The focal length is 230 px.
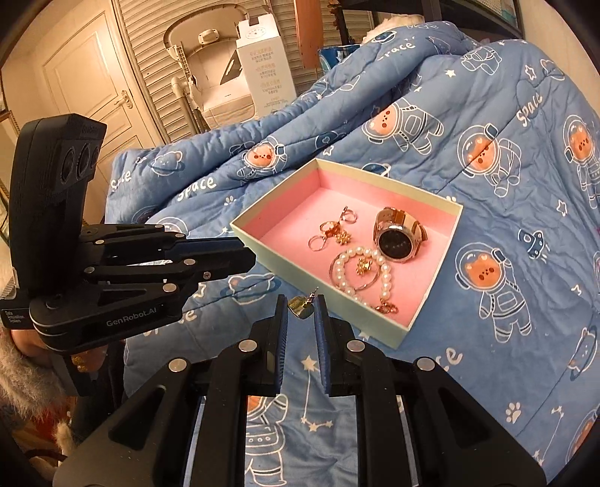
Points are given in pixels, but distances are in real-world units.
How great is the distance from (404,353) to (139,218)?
1.374 feet

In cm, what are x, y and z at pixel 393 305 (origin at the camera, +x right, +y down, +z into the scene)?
(8.4, 5.7, 18.9)

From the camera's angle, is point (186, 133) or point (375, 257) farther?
point (186, 133)

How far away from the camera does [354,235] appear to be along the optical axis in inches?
10.01

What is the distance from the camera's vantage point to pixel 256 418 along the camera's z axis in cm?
14.3

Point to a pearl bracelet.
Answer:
[359, 273]

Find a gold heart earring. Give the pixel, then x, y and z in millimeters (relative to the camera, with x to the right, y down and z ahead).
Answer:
[300,306], at (0, 35, 119)

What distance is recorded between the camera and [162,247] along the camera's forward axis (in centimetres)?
14.0

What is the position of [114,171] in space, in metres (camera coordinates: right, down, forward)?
(-0.340, -0.130, 0.308)

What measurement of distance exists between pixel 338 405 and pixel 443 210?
0.693ft

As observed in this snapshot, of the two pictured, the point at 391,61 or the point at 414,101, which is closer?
the point at 414,101

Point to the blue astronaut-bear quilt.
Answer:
[506, 374]

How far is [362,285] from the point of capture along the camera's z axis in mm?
211

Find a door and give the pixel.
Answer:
(86, 82)

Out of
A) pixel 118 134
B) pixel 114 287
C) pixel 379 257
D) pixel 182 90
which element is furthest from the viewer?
pixel 118 134

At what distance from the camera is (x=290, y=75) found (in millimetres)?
465

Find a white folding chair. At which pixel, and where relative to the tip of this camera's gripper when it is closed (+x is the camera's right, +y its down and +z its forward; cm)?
(210, 67), offset (-50.4, -102.5, 83.1)

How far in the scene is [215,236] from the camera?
0.290m

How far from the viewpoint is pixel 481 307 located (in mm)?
158

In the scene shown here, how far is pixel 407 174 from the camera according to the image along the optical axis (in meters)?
0.292

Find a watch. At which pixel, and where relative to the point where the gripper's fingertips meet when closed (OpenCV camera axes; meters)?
(397, 238), offset (0.091, -0.040, 0.075)

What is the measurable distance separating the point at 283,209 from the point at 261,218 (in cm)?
3.5

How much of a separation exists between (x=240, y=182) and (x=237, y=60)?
42.1 cm
